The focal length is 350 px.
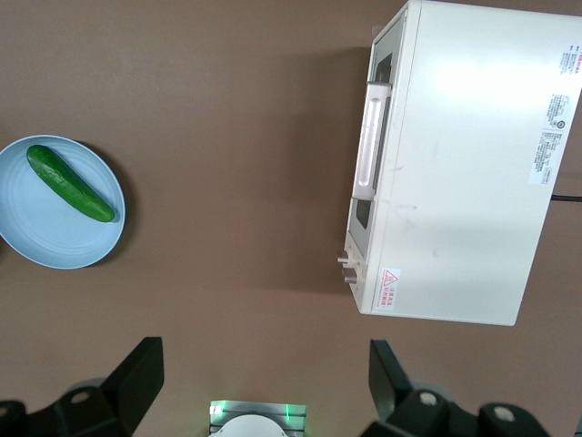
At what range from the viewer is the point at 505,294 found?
43.3 centimetres

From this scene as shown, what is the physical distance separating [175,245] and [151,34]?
343 mm

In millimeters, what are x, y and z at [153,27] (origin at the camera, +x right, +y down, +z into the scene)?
(-218, -294, 534)

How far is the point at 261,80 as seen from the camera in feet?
1.828

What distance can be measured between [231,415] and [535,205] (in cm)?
66.5

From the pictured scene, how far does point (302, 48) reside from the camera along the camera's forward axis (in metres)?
0.547

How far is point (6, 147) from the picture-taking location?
547mm

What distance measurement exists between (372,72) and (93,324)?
0.662 m

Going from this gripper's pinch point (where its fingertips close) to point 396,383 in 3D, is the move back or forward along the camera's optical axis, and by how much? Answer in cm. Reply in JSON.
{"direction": "back", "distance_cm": 5.0}

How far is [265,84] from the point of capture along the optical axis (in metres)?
0.559

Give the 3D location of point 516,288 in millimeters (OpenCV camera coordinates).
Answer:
(274, 86, 431)

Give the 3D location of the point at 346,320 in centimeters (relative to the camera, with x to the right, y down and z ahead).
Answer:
(9.9, 19.4, 66.9)

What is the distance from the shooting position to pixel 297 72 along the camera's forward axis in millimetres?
556

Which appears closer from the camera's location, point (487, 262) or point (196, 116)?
point (487, 262)

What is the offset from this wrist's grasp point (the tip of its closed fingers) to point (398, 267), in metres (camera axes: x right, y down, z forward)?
(0.134, 0.005, 0.266)

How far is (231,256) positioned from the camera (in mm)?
629

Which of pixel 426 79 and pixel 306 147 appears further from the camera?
pixel 306 147

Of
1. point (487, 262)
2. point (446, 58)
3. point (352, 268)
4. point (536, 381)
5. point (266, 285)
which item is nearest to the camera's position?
point (446, 58)

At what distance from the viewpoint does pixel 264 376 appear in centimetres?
69.5

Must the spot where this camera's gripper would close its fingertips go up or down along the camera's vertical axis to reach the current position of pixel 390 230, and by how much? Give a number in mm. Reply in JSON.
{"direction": "up", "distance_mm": 40}

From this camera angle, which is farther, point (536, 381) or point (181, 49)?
point (536, 381)

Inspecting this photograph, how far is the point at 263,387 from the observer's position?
0.701 meters

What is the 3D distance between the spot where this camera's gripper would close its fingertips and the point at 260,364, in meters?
0.585

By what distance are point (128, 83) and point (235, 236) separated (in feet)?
0.988

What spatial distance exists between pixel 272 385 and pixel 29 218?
0.541 m

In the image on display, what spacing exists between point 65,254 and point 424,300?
592 mm

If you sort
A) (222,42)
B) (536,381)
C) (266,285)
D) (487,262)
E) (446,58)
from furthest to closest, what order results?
1. (536,381)
2. (266,285)
3. (222,42)
4. (487,262)
5. (446,58)
